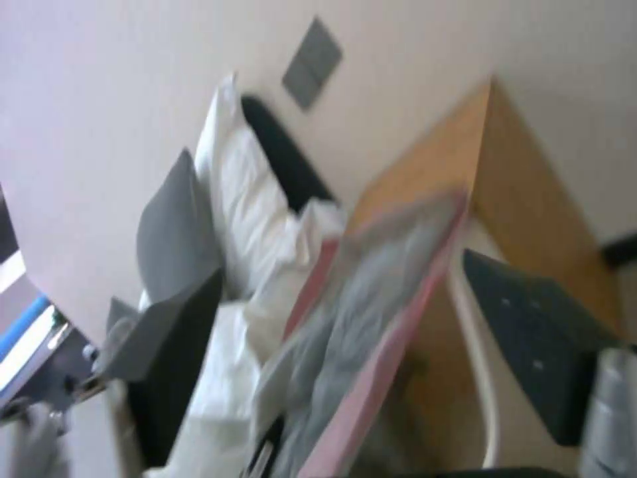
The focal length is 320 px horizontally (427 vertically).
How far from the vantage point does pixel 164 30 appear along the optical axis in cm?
94.9

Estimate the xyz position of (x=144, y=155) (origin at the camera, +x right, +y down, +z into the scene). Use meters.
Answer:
(-0.725, -0.265, 1.339)

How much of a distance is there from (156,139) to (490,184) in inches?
47.19

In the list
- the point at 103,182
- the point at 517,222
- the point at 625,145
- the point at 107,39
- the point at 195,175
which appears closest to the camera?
the point at 517,222

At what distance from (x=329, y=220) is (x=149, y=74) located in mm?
721

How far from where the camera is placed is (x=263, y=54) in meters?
0.846

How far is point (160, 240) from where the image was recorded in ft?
2.682

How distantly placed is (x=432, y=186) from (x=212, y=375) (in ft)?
1.422

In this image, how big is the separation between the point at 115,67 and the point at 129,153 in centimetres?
33.1

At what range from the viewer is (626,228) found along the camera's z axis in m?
0.656

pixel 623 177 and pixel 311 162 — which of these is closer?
pixel 623 177

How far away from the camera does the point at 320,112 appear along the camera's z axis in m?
0.856

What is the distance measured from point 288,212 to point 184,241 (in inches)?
10.66

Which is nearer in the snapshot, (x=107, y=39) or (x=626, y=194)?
(x=626, y=194)

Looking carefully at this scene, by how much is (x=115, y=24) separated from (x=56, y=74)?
0.517m

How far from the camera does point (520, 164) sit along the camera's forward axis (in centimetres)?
56.8

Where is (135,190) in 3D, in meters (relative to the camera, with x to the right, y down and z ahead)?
(-0.873, -0.177, 1.531)

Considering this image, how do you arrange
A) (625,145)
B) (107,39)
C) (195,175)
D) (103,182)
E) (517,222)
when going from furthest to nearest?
(103,182)
(107,39)
(195,175)
(625,145)
(517,222)

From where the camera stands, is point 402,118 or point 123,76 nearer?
point 402,118

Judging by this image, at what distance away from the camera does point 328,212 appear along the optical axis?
3.064 feet

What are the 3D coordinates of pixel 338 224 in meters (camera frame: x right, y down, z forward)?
(0.056, -0.033, 0.918)

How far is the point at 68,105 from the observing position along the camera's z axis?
140.1cm

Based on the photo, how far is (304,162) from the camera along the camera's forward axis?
0.952m
